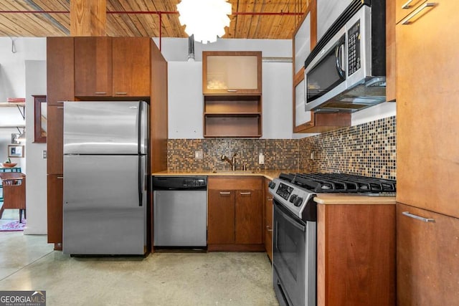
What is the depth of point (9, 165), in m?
5.60
